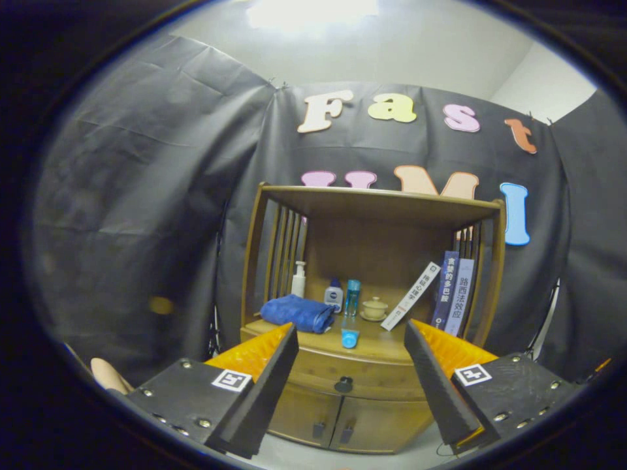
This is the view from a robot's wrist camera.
From the camera's point of view, is the white pump bottle at pixel x=298, y=279 more than 31 cm away? Return a boolean.
=> true
How far back from the lens is the blue cap at pixel x=350, y=338? Reply in plain English.
=> From the lens, the blue cap at pixel x=350, y=338 is about 39.3 cm away.
What's the camera's distance to the surface at x=454, y=287? Reply in plain English.
=> The camera is separated from the surface at x=454, y=287 by 39.2 cm.
Determine whether the dark round knob at pixel x=344, y=384 is positioned farther from the camera than the small white-and-blue bottle at pixel x=333, y=295. Return a boolean.
=> false
